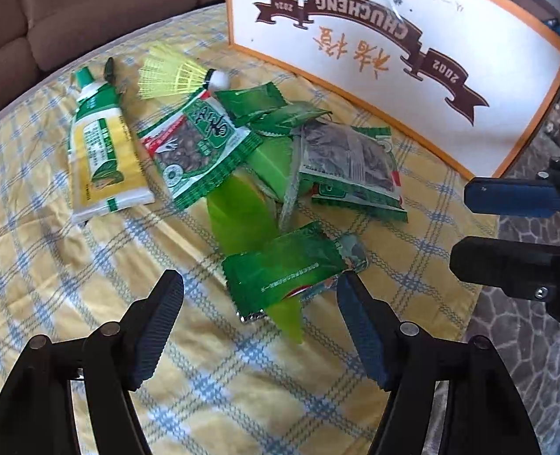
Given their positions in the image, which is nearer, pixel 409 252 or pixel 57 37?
pixel 409 252

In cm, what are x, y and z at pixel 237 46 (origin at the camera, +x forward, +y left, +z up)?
(28.0, 5.0, 22.4)

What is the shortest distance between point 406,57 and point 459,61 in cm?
4.5

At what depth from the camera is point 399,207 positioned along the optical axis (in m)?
0.16

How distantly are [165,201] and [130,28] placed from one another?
875mm

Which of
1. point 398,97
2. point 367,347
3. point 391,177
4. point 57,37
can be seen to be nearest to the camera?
point 367,347

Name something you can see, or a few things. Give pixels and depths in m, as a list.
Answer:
- green snack packet (283, 272): 0.124 m
- yellow checked cloth (41, 204): 0.148 m

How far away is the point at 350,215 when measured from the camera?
16.8cm

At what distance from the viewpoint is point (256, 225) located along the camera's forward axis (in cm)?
15.5

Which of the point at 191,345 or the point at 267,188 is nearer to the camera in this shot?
the point at 191,345

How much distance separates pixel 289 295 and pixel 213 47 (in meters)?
0.32

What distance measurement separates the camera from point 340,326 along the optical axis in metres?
0.13

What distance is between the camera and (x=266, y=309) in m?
0.12

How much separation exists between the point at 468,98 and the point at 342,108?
116 millimetres

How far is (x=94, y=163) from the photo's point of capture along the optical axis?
16.7 cm

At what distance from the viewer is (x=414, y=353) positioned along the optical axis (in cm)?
6.7

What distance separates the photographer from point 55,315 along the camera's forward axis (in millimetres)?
113

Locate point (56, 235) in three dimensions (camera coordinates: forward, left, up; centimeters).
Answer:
(13.9, 15.1, -0.9)
